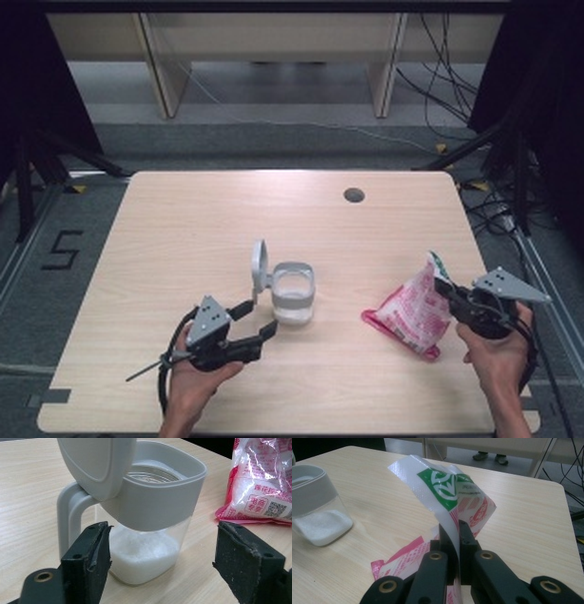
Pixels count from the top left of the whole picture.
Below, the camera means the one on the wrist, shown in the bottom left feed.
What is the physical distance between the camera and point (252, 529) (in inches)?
11.33

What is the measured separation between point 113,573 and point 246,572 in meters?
0.134

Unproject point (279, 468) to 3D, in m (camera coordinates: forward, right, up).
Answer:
(0.293, 0.192, 0.076)

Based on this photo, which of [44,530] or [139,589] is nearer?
[139,589]

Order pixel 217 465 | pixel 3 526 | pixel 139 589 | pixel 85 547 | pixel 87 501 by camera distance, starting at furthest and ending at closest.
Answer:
pixel 217 465, pixel 3 526, pixel 139 589, pixel 87 501, pixel 85 547

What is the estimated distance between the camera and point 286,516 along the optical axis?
0.965ft

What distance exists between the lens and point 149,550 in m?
0.167

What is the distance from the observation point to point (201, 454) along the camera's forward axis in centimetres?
51.6

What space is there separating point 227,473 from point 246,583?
1.343 feet

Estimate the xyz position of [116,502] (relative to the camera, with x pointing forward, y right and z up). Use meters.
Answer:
(0.136, -0.019, 0.012)

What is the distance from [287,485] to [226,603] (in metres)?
0.209

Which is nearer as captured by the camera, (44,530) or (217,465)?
(44,530)

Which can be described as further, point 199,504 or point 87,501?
point 199,504

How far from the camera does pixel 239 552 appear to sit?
8.2cm

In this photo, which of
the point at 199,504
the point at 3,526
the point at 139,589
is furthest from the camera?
the point at 199,504

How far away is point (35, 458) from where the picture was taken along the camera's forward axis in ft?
1.181

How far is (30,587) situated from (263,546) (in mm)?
81

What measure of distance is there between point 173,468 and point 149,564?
0.086 metres

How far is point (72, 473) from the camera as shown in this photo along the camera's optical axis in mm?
134

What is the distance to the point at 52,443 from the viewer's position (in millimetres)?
430

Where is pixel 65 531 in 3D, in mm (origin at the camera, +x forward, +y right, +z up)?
(140, -55, -7)

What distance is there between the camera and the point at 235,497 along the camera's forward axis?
11.25 inches

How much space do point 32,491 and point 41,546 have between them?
4.23 inches
